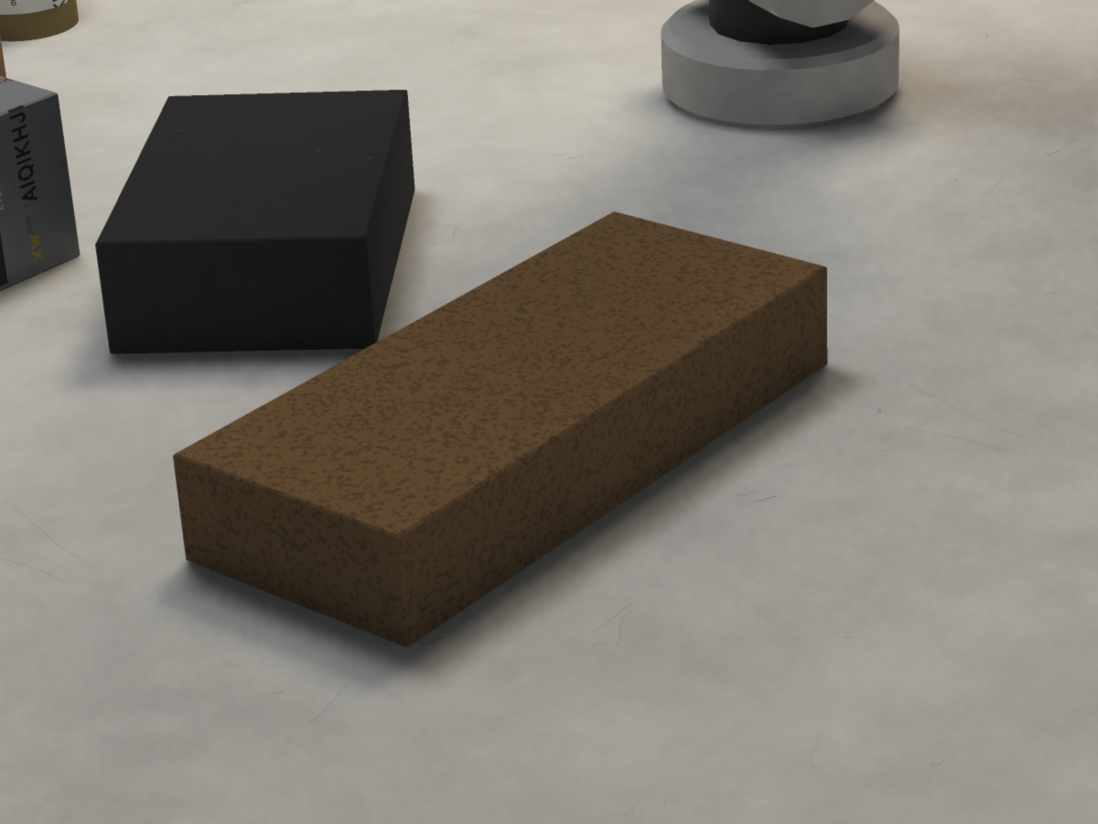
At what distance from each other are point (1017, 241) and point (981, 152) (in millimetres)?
102

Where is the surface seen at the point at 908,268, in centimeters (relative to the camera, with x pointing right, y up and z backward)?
(15.0, 6.0, -114.4)

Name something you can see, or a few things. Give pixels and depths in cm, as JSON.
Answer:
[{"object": "box", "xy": [500, 423], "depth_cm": 94.4}]

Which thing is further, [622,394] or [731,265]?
[731,265]

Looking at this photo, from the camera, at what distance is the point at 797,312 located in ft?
3.408

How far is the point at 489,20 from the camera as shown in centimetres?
145.2

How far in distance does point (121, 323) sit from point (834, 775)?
0.406 meters

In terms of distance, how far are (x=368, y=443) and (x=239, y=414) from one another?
13.3 cm

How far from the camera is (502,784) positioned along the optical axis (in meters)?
0.826

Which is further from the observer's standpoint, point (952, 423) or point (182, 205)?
point (182, 205)

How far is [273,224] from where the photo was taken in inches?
43.02

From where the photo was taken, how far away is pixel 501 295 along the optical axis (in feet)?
3.405

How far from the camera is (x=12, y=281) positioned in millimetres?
1172

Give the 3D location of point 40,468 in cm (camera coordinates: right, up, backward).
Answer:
(-18.9, -2.1, -102.3)

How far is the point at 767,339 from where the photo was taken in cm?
102.6

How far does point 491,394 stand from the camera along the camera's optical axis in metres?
0.964

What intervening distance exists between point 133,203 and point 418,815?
39.0 cm

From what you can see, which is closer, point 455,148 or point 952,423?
point 952,423
